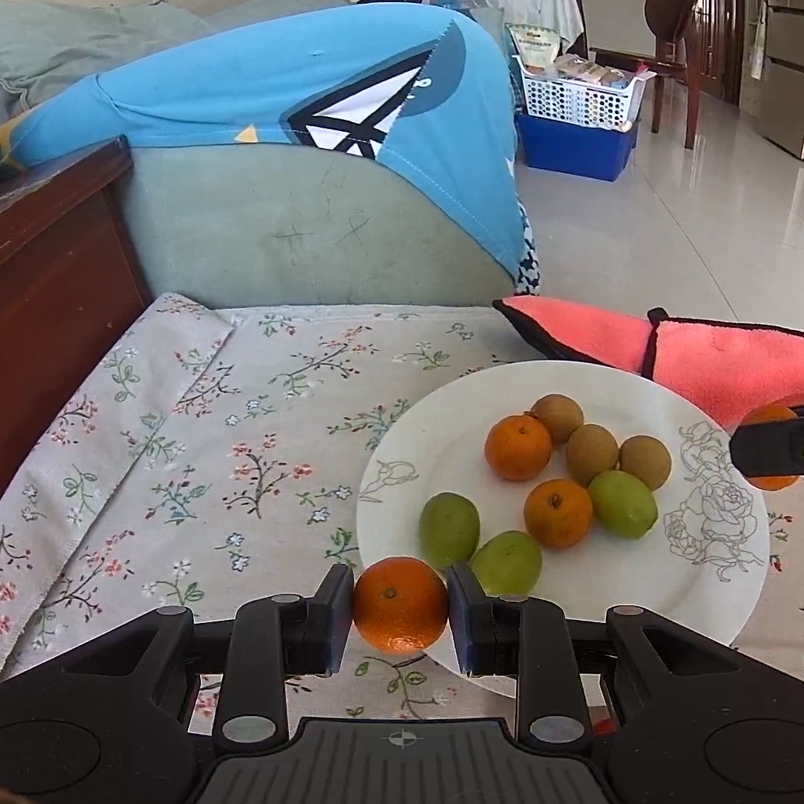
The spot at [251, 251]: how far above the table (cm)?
It's 5.7 cm up.
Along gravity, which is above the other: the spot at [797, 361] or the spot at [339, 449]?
The spot at [797, 361] is higher.
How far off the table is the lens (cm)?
The camera is at 21.0 cm.
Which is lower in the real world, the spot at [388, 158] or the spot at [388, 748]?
The spot at [388, 158] is lower.
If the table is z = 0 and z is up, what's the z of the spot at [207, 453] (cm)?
It's 0.0 cm up.
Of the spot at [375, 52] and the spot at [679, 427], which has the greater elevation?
It's the spot at [375, 52].
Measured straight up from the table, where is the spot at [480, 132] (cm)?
It's 13.8 cm up.
